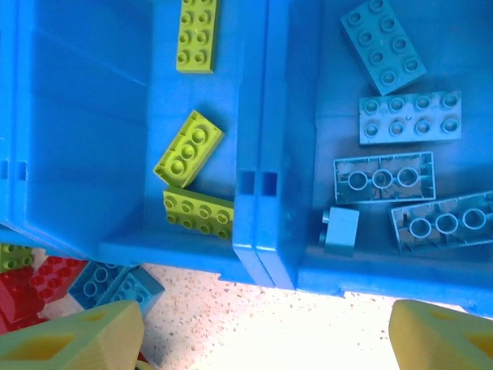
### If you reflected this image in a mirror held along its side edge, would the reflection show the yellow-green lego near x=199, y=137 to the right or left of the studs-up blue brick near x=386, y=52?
Right

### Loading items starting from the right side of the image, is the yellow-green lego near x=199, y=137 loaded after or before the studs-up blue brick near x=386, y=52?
After

